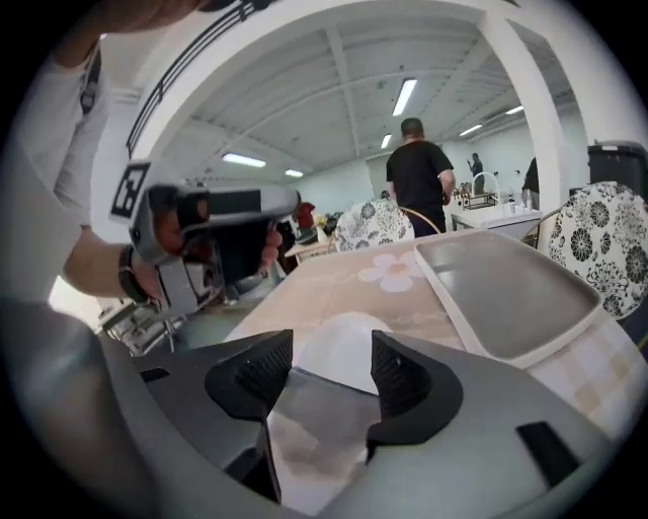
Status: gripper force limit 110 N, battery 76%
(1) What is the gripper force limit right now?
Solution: The gripper force limit is 110 N.
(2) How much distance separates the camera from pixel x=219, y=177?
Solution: 3.26m.
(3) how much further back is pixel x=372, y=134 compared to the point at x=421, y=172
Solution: 2.63m.
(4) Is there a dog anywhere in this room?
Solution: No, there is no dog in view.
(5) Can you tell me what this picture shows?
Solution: A gripper's jaws are in front of a table with a patterned cloth and a shallow tray, while someone on the left holds another gripper-like device and other people stand in a white room with arches behind.
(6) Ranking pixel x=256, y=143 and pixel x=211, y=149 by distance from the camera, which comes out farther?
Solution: Pixel x=256, y=143.
